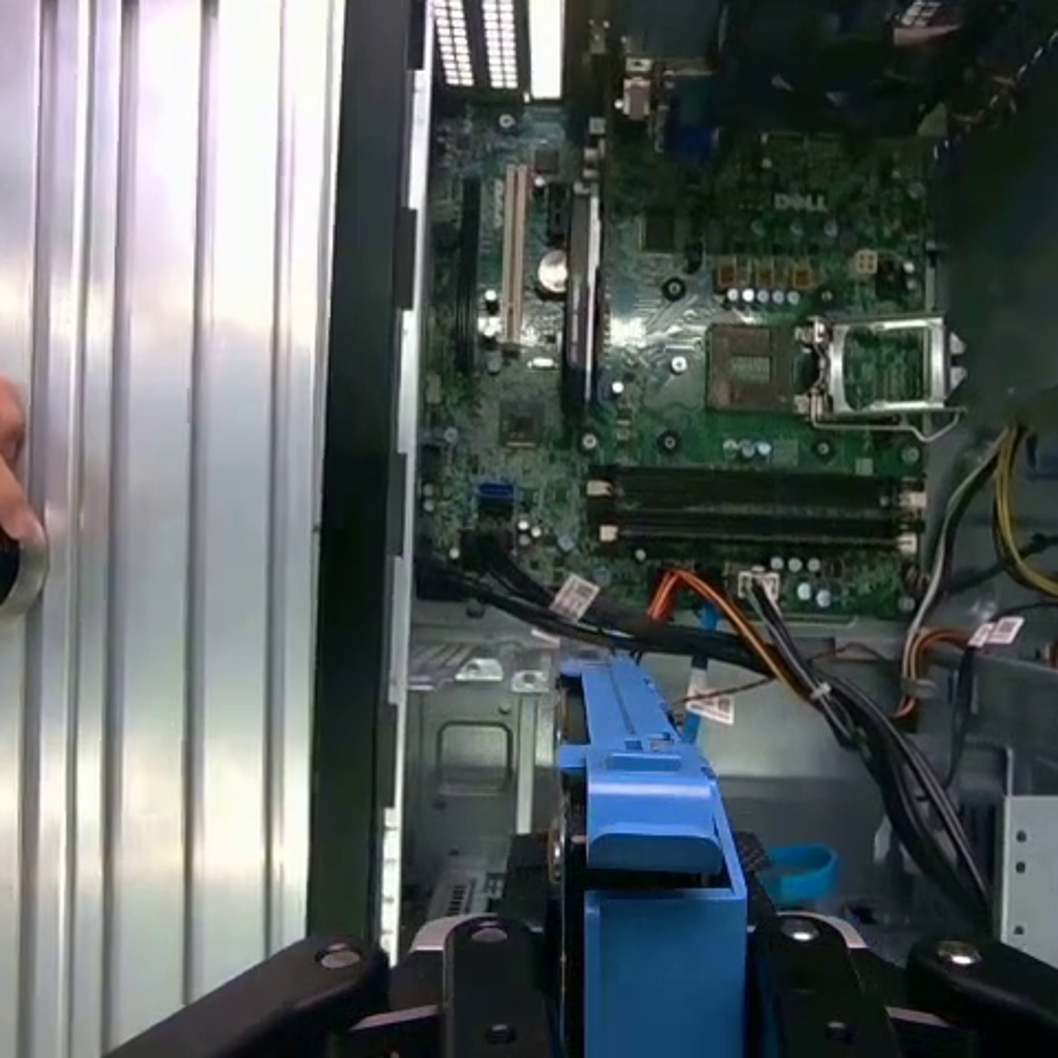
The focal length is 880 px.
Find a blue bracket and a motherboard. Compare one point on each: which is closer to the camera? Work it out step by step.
Blue bracket: at (662, 902), depth ≈ 11.3 cm
Motherboard: at (682, 331), depth ≈ 42.3 cm
Depths: 11.3 < 42.3
Closer to the camera: blue bracket
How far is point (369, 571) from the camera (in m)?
0.260
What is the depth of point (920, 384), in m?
0.415
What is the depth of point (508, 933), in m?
0.111
